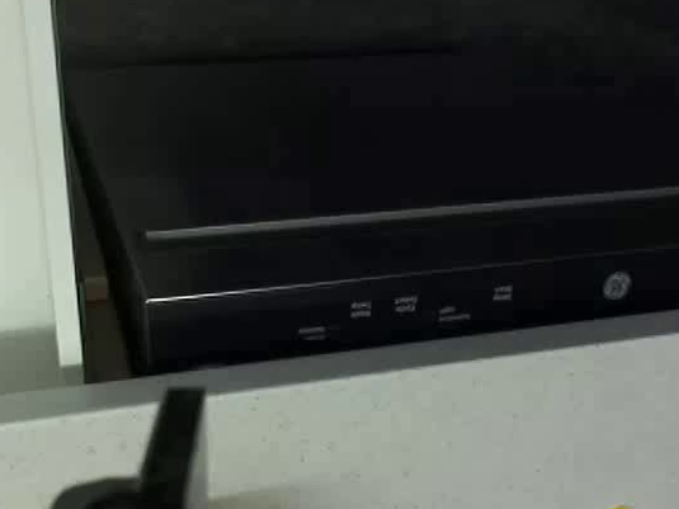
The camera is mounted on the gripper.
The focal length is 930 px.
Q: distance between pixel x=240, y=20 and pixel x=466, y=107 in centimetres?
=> Roughly 41.8 cm.
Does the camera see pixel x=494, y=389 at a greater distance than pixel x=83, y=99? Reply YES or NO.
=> NO.
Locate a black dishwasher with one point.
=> x=472, y=268
